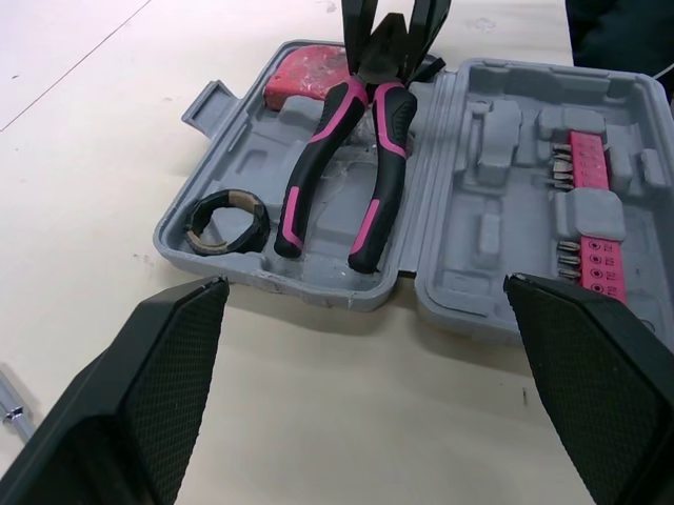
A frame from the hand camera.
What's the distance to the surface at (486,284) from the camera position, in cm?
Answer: 19.2 cm
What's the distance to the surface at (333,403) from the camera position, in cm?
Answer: 17.8 cm
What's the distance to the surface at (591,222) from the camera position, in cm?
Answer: 19.0 cm
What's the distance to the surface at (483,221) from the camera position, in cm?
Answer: 21.1 cm
